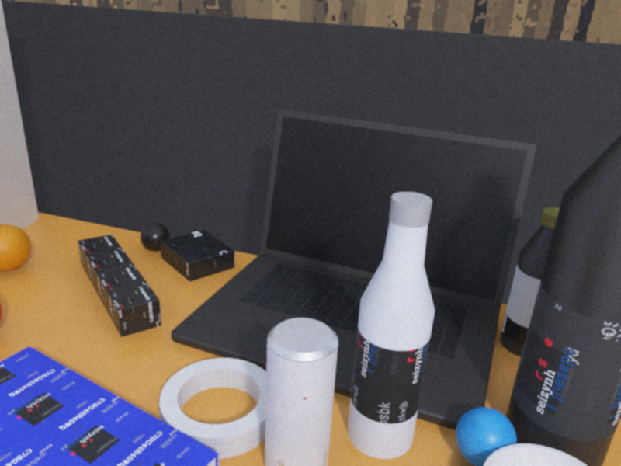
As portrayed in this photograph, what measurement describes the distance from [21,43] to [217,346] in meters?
0.90

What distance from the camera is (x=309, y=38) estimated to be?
0.93m

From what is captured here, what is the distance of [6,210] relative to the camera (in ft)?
2.67

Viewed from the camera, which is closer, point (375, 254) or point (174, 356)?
point (174, 356)

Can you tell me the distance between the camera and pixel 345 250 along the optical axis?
745 mm

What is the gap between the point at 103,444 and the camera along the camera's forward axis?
42.9 centimetres

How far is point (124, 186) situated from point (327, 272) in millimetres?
628

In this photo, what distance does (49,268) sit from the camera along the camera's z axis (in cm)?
74.4

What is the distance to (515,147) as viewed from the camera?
2.135 feet

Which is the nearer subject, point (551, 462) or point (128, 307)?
point (551, 462)

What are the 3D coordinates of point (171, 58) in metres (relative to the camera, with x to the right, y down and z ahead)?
(-0.266, -0.333, 1.027)

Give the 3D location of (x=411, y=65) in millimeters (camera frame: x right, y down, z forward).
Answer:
(168, -279, 897)

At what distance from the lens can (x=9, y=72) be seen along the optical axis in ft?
2.58

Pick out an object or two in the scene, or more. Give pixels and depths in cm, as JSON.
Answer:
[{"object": "laptop", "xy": [346, 243], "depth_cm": 74.3}, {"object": "box", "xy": [119, 285], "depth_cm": 64.0}, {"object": "can", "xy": [300, 392], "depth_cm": 39.1}, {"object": "ball", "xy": [483, 434], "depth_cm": 44.3}]

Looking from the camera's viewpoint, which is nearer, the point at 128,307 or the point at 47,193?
the point at 128,307

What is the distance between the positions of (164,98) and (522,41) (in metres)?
0.66

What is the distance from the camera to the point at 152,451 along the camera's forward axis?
425 mm

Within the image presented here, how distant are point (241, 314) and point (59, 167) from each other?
0.79 meters
